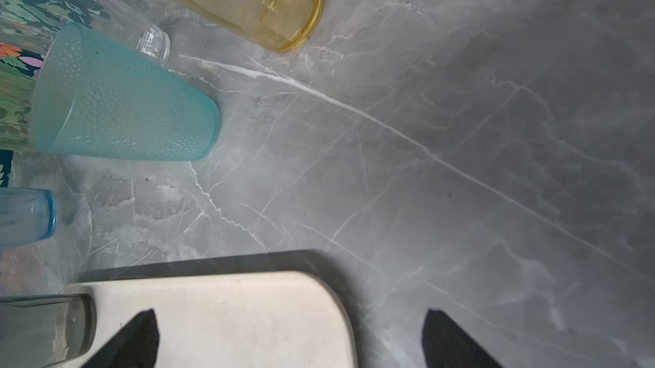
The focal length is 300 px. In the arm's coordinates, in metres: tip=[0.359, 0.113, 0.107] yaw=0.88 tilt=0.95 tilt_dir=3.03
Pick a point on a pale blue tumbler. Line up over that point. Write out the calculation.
Pale blue tumbler: at (112, 107)
Where the gripper would land: (386, 291)
Error right in the image ≈ -0.126 m
Error up in the image ≈ 0.099 m
Image right, in the arm's axes = (cos(yaw), sin(yaw)) = (cos(0.88), sin(0.88)) = (0.637, 0.771)
Image up, in the arm's axes = (-sin(yaw), cos(yaw)) = (-0.771, 0.637)
Move = error right · image right + error up · image up = -0.126 · (0.637, 0.771) + 0.099 · (-0.771, 0.637) = (-0.157, -0.034) m
New position = tip + move = (0.359, 0.113) + (-0.157, -0.034) = (0.202, 0.079) m
Distance to move = √((-0.157)² + (-0.034)²) = 0.161 m
Lined up before the move (within 0.02 m)? 0.161 ≥ 0.02, so no
